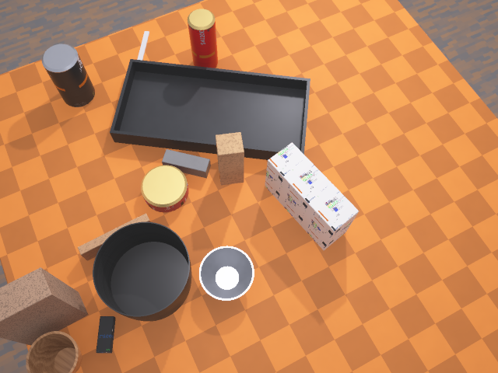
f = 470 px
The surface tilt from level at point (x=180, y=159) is 0 degrees.
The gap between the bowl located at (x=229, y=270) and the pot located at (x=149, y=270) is 0.5 inches.
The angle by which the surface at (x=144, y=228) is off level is 88 degrees.
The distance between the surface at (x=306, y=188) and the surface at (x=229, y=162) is 5.6 inches.
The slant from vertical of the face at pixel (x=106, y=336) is 90 degrees.
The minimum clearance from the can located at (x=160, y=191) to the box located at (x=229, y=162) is 2.4 inches.
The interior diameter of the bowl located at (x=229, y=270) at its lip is 3.4 inches.
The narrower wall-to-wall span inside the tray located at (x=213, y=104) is 6.5 inches.
